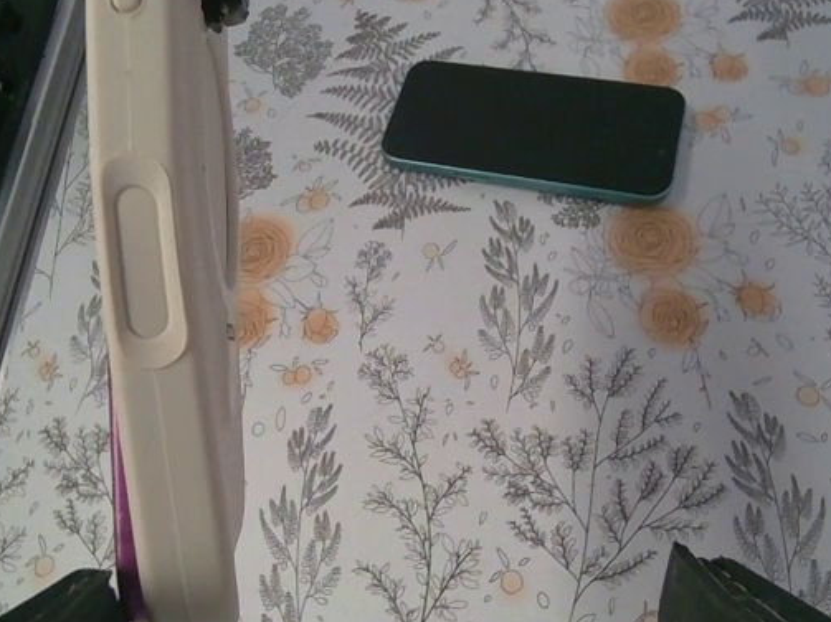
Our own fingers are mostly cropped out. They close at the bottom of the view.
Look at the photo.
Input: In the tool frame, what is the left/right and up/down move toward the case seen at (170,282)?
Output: Left by 1.2 inches / up by 1.6 inches.
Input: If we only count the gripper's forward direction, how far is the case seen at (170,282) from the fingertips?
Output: 0.5 inches.
